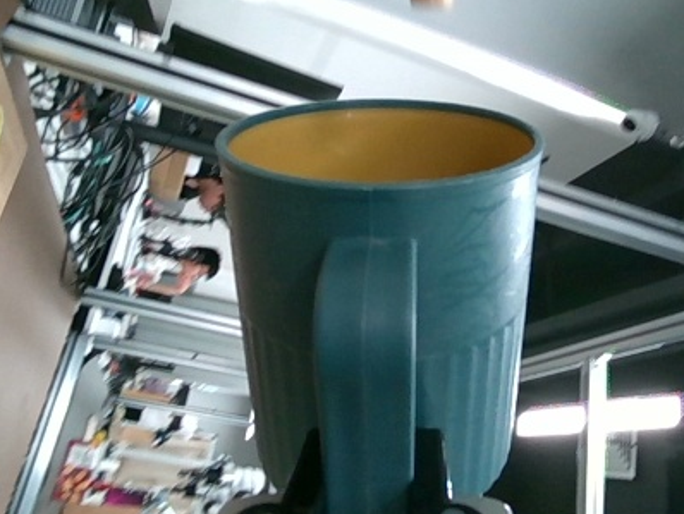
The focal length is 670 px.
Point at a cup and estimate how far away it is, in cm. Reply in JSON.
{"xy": [382, 214], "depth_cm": 12.9}
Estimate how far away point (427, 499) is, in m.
0.13
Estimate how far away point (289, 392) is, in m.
0.15
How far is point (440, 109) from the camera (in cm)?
20.4
